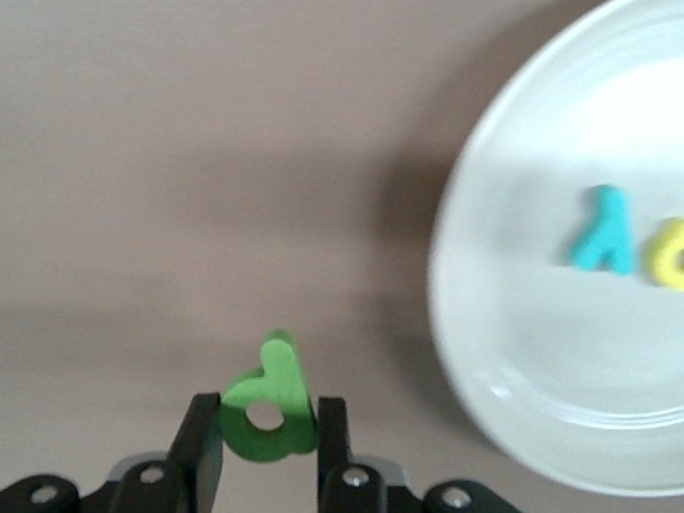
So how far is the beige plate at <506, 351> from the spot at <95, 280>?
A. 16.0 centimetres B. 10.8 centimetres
A.
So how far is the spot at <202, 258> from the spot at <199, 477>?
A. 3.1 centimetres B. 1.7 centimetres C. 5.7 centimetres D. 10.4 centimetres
D.
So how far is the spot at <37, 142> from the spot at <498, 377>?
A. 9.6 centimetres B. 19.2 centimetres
B.
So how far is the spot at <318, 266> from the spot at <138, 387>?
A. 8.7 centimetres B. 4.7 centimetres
A.
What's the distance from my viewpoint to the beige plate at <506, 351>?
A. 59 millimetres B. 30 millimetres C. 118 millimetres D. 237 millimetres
D.
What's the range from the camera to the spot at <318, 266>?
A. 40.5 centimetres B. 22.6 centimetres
B.
